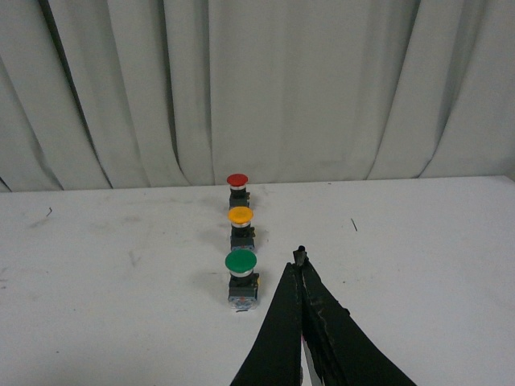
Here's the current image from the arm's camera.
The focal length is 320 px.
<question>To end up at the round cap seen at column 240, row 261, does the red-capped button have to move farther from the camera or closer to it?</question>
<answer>Closer.</answer>
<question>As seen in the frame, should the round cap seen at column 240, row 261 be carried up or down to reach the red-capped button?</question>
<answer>Up.</answer>
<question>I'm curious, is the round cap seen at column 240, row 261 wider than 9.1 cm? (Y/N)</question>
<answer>N.</answer>
